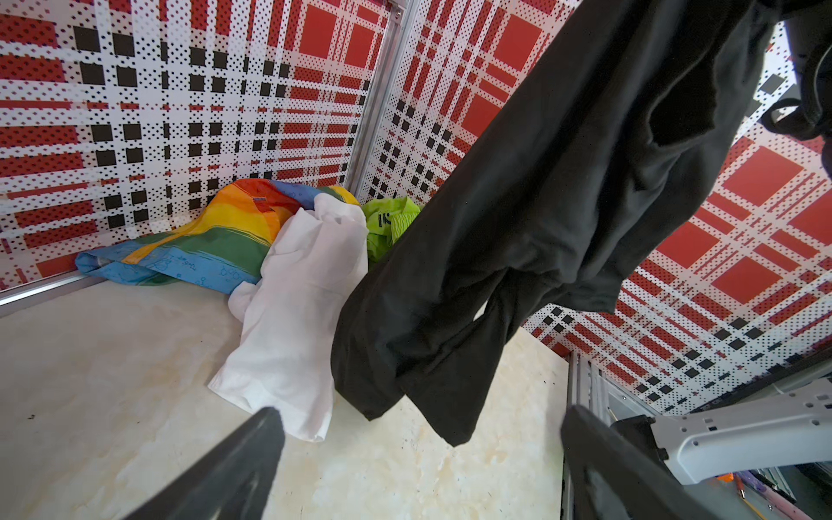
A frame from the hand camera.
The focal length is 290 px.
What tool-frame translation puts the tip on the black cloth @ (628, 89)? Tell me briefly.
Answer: Approximately 10.9 cm right, 9.3 cm up and 10.7 cm forward.
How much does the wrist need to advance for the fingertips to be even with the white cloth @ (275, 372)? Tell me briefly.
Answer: Still 23.8 cm.
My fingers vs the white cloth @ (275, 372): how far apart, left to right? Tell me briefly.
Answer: 20.1 cm left, approximately.
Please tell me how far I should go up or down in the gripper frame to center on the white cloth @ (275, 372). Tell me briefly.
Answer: It's 23.2 cm down.
